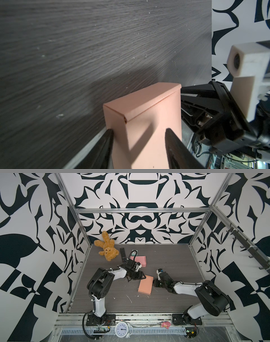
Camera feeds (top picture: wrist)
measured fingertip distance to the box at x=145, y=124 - 0.016 metres
